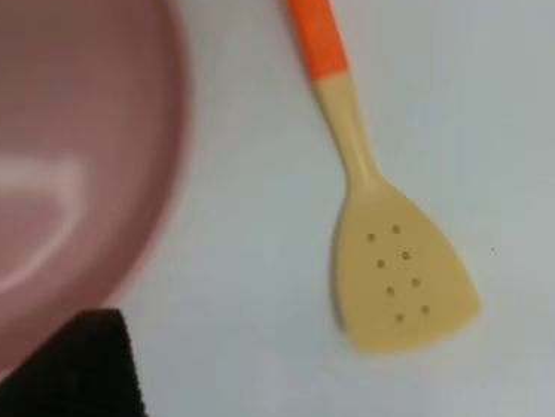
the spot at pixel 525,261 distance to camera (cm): 33.7
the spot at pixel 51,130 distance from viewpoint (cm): 32.0
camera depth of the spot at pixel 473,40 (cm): 33.8
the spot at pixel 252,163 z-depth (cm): 33.0
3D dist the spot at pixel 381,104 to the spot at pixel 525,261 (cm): 8.0
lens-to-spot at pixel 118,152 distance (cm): 31.9
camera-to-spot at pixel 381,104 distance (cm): 33.4
